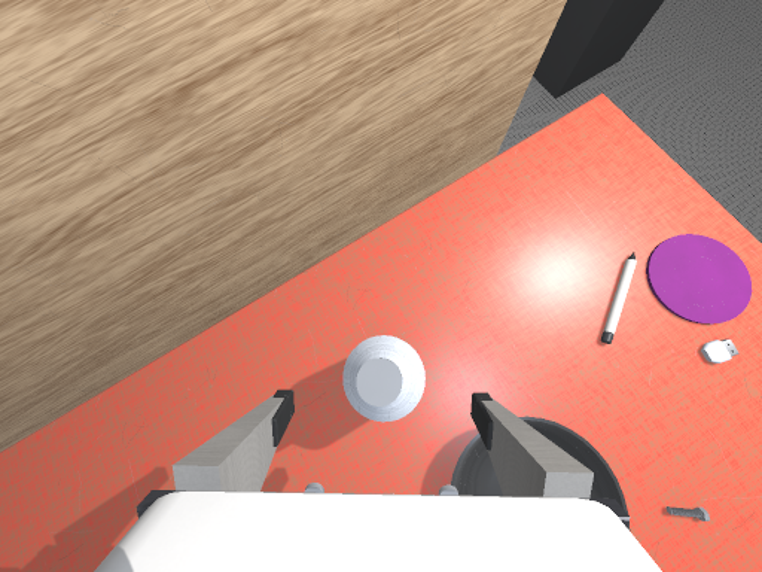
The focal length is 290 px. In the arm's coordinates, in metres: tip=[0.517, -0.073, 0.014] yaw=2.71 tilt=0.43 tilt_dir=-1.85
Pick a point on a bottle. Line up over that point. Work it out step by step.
Bottle: at (384, 379)
Spot straight below the gripper: (388, 390)
Offset right in the image: about -0.002 m
Offset up in the image: about 0.008 m
Image right, in the arm's axes = (cos(yaw), sin(yaw)) = (cos(2.71), sin(2.71)) = (-0.908, 0.418)
Image up, in the arm's axes = (-sin(yaw), cos(yaw)) = (-0.418, -0.908)
Move = offset right * image right + offset up * image up = -0.002 * (-0.908, 0.418) + 0.008 * (-0.418, -0.908) = (-0.002, -0.008) m
New position = tip + move = (0.517, -0.073) + (-0.002, -0.008) = (0.515, -0.081) m
Length of the move = sqrt((-0.002)^2 + (-0.008)^2) = 0.008 m
Lined up before moving (within 0.02 m)? 0.008 < 0.02, so yes
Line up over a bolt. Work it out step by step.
Bolt: at (689, 513)
Spot straight below the gripper: (388, 390)
Offset right in the image: about 0.264 m
Offset up in the image: about -0.113 m
Image right, in the arm's axes = (cos(yaw), sin(yaw)) = (cos(2.71), sin(2.71)) = (-0.908, 0.418)
Image up, in the arm's axes = (-sin(yaw), cos(yaw)) = (-0.418, -0.908)
Move = offset right * image right + offset up * image up = 0.264 * (-0.908, 0.418) + (-0.113) * (-0.418, -0.908) = (-0.192, 0.213) m
New position = tip + move = (0.517, -0.073) + (-0.192, 0.213) = (0.325, 0.140) m
Length of the move = sqrt((-0.192)^2 + 0.213^2) = 0.287 m
Lined up before moving (within 0.02 m)? 0.287 >= 0.02, so no
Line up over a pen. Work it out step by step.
Pen: at (618, 300)
Spot straight below the gripper: (388, 390)
Offset right in the image: about 0.236 m
Offset up in the image: about 0.081 m
Image right, in the arm's axes = (cos(yaw), sin(yaw)) = (cos(2.71), sin(2.71)) = (-0.908, 0.418)
Image up, in the arm's axes = (-sin(yaw), cos(yaw)) = (-0.418, -0.908)
Move = offset right * image right + offset up * image up = 0.236 * (-0.908, 0.418) + 0.081 * (-0.418, -0.908) = (-0.248, 0.025) m
New position = tip + move = (0.517, -0.073) + (-0.248, 0.025) = (0.269, -0.048) m
Length of the move = sqrt((-0.248)^2 + 0.025^2) = 0.249 m
Lined up before moving (within 0.02 m)? 0.249 >= 0.02, so no
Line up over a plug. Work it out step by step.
Plug: at (719, 350)
Spot straight below the gripper: (388, 390)
Offset right in the image: about 0.322 m
Offset up in the image: about 0.030 m
Image right, in the arm's axes = (cos(yaw), sin(yaw)) = (cos(2.71), sin(2.71)) = (-0.908, 0.418)
Image up, in the arm's axes = (-sin(yaw), cos(yaw)) = (-0.418, -0.908)
Move = offset right * image right + offset up * image up = 0.322 * (-0.908, 0.418) + 0.030 * (-0.418, -0.908) = (-0.305, 0.107) m
New position = tip + move = (0.517, -0.073) + (-0.305, 0.107) = (0.212, 0.034) m
Length of the move = sqrt((-0.305)^2 + 0.107^2) = 0.323 m
Lined up before moving (within 0.02 m)? 0.323 >= 0.02, so no
